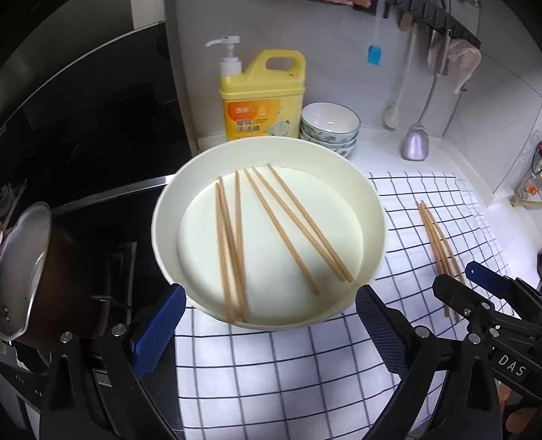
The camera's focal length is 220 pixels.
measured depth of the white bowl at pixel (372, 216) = 26.9 centimeters.
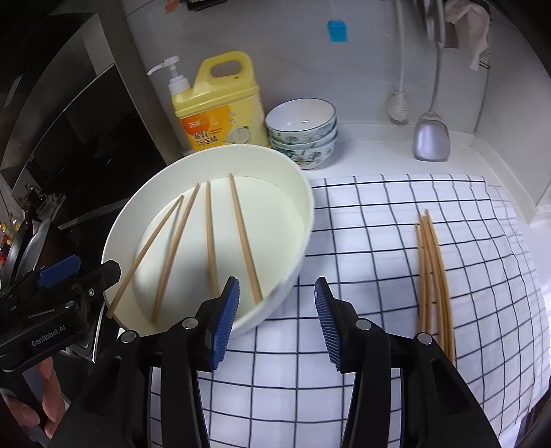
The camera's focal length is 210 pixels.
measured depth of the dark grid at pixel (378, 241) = 25.6 centimeters.
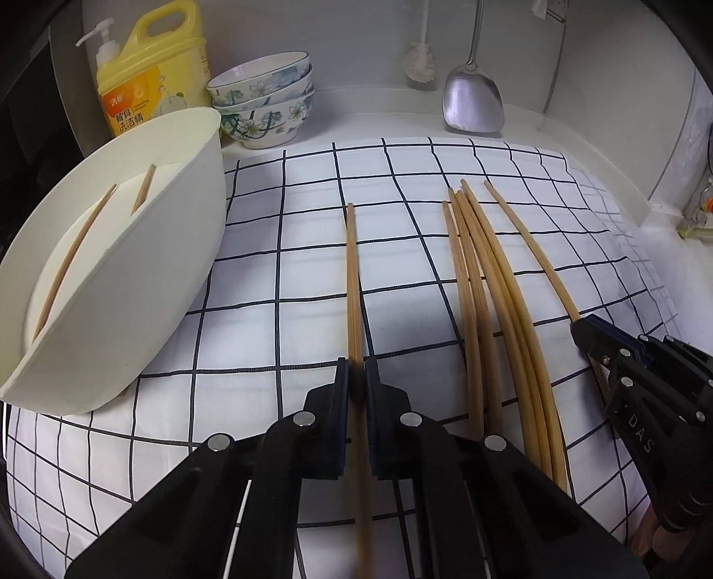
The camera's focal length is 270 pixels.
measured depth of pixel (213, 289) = 15.3 centimeters.
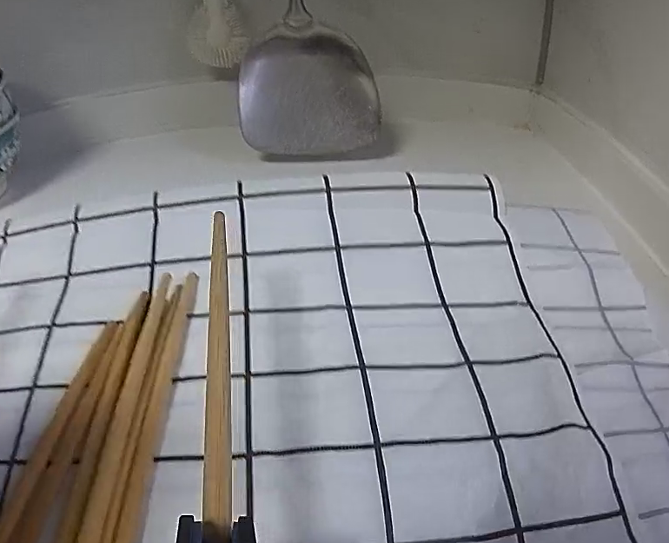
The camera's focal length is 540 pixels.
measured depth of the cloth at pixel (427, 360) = 22.5 centimeters.
